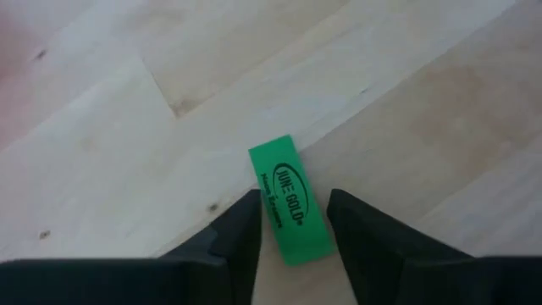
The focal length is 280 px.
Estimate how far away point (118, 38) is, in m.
0.14
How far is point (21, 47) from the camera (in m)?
0.15
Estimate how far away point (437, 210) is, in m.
0.10
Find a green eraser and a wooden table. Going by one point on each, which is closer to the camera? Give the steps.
Green eraser: at (290, 201), depth: about 10.0 cm
Wooden table: at (127, 152), depth: about 12.2 cm
Depths: 10.0 < 12.2
Closer to the camera: green eraser
